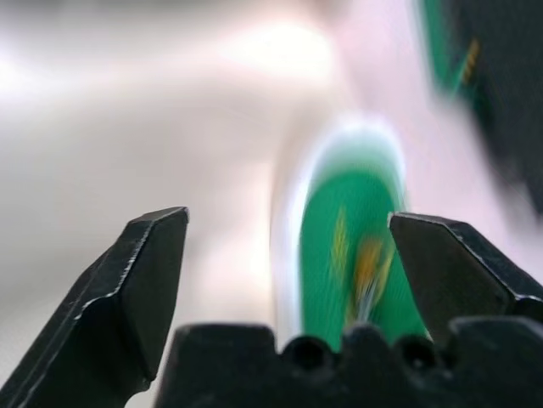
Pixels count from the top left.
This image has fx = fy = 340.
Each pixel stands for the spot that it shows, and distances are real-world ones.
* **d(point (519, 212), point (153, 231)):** 32 centimeters
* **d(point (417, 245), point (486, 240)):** 2 centimeters
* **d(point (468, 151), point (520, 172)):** 4 centimeters
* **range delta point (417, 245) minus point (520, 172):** -17 centimeters
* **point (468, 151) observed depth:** 28 centimeters
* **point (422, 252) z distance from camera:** 9 centimeters
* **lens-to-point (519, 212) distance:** 28 centimeters
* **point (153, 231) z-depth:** 8 centimeters
